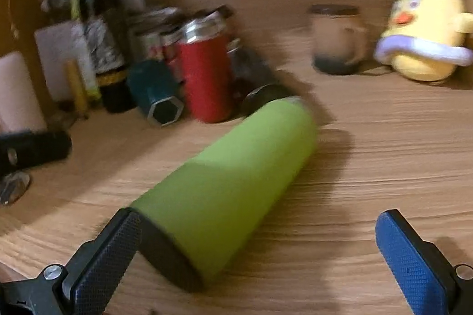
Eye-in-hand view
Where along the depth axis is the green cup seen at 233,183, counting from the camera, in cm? 16.7 centimetres or so.
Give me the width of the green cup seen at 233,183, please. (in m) 0.062 metres
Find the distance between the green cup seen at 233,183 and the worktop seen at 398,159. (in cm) 17.4 centimetres
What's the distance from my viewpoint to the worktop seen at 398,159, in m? Close to 0.249 metres.
